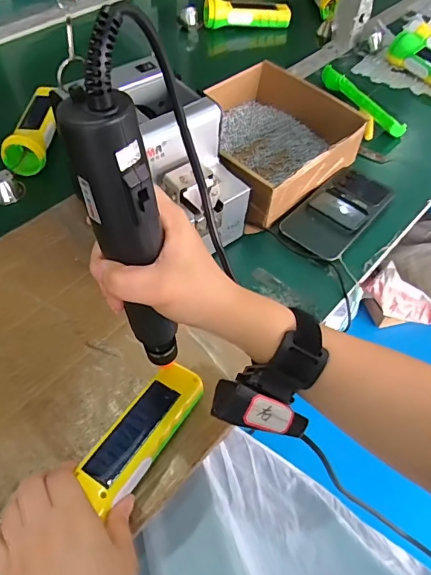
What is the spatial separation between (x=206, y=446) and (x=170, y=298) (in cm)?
17.9

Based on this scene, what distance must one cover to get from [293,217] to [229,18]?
0.497m

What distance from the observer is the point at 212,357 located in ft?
1.438

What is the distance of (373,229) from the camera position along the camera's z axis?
0.560m

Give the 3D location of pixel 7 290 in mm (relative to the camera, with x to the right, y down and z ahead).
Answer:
(-219, 3, 464)

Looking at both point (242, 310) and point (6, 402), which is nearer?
point (242, 310)

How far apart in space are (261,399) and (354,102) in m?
0.540

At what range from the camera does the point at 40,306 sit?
1.493ft

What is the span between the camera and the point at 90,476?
33.6 centimetres

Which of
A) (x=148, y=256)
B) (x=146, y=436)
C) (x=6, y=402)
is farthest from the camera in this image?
(x=6, y=402)

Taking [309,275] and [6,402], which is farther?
[309,275]

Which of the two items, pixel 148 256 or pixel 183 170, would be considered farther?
pixel 183 170

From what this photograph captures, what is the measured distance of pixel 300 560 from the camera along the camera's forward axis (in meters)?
0.398

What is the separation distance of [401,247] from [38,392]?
1177mm

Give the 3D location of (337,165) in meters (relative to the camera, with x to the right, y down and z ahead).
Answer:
(0.161, -0.162, 0.582)

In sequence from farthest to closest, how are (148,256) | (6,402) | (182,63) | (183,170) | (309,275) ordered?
(182,63) → (309,275) → (183,170) → (6,402) → (148,256)

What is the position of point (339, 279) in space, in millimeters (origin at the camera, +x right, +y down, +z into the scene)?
(140, -9, 498)

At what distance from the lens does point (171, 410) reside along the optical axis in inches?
14.75

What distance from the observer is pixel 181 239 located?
0.284 m

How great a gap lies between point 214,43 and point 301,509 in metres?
0.819

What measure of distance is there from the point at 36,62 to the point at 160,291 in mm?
962

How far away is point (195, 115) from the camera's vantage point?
43.7 centimetres

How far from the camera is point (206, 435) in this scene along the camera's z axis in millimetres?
395
